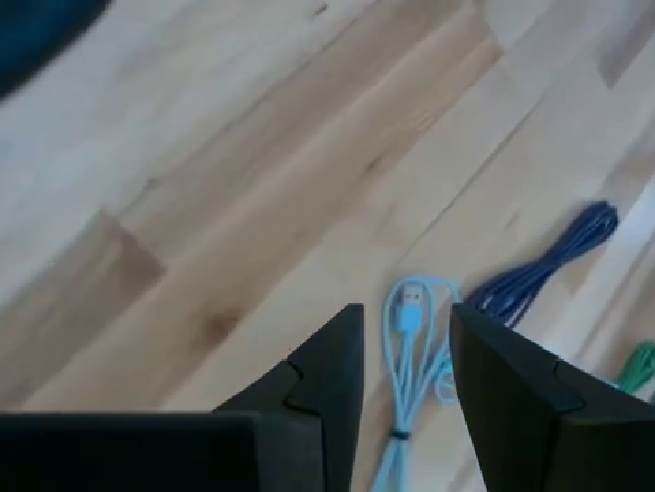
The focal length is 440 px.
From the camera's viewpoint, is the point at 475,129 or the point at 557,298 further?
the point at 557,298

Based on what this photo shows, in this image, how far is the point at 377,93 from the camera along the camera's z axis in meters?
0.27

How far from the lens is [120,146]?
219mm

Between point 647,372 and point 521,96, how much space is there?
259mm

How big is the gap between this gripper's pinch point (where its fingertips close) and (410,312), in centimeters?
16.8

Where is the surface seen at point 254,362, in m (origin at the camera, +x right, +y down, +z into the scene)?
(-0.039, 0.063, 0.242)

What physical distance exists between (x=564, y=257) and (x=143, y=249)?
0.932 ft

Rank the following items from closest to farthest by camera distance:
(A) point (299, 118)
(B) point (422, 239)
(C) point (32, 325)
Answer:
(C) point (32, 325)
(A) point (299, 118)
(B) point (422, 239)

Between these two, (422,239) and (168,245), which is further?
(422,239)

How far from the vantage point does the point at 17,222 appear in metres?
0.20

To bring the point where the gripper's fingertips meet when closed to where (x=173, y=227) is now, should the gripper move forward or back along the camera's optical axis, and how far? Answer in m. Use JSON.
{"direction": "forward", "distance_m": 0.120}

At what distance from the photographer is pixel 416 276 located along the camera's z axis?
0.28 metres

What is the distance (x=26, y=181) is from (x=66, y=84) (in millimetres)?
47

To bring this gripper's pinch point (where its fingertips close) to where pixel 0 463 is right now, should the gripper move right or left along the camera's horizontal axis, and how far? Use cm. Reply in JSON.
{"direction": "left", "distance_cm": 4.8}

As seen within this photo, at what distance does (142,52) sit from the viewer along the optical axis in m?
0.22

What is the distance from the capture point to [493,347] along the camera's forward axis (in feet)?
0.25

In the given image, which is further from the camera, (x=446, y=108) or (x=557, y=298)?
(x=557, y=298)

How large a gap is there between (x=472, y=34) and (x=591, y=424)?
0.30 meters

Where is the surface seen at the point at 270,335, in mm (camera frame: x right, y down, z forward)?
(-30, 49, 246)

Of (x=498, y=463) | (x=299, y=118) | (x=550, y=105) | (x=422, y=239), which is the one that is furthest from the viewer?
(x=550, y=105)

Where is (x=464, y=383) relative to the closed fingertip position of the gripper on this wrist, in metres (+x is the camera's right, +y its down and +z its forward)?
(0.009, 0.009, -0.016)

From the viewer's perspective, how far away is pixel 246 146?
0.789 feet

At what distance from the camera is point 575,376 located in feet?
0.21

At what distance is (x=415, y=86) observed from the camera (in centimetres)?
27.9

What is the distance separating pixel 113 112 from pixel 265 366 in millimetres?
147

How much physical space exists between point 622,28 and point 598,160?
0.12m

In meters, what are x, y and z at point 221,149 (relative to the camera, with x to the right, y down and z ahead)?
(-0.054, -0.050, 0.236)
